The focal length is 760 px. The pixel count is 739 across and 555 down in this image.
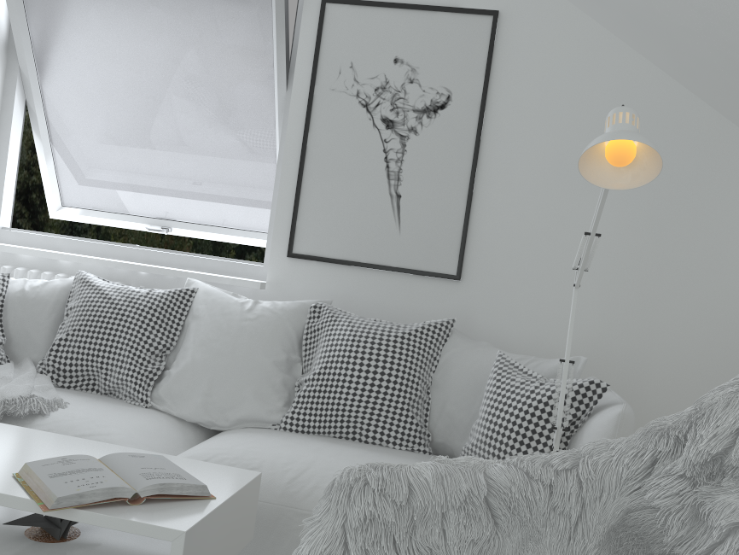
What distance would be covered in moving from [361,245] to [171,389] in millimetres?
965

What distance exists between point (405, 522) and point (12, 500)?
739 mm

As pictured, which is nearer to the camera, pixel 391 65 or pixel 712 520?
pixel 712 520

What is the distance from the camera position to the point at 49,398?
95.1 inches

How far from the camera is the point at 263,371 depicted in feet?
8.45

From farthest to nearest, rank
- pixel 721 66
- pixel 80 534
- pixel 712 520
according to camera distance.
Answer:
pixel 721 66 → pixel 80 534 → pixel 712 520

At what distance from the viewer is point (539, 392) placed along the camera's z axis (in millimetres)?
2141

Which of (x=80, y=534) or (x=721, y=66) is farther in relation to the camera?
(x=721, y=66)

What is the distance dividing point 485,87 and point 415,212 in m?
0.56

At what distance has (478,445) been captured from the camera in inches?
88.1

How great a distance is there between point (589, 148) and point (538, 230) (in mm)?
1660

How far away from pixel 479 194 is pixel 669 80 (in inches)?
32.5

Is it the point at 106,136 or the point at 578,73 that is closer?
the point at 578,73

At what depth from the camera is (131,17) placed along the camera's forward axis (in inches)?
131

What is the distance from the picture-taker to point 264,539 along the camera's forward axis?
2.03 m

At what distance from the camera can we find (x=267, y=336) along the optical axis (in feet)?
8.68

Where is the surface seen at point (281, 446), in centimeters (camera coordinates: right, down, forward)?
(-27, 51, 227)

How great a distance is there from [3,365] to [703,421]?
2.34 metres

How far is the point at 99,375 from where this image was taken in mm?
2685

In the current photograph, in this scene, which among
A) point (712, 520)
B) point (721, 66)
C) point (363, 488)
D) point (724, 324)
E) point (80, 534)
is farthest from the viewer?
point (724, 324)

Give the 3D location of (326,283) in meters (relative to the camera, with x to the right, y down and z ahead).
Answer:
(-0.18, 0.02, 3.12)

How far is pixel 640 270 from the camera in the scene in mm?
2916

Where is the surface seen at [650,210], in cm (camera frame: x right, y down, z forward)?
(108, -26, 291)
